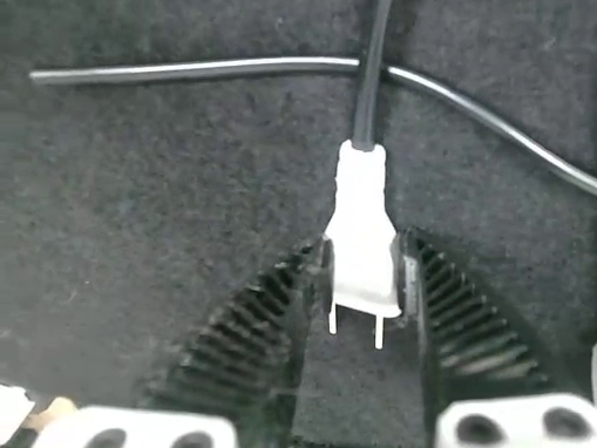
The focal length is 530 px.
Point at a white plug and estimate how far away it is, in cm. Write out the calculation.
Position in the image: (360, 231)
Opposite edges: (333, 246), (393, 243)
Apparent size = sqrt((393 - 333)^2 + (246 - 243)^2) = 60 px
Physical size ≈ 1.5 cm
Distance from the camera = focal length * physical size / apparent size = 530 * 1.5 / 60 = 13.2 cm
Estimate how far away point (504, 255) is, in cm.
12.4
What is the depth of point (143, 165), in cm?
12.6
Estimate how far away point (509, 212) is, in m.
0.118
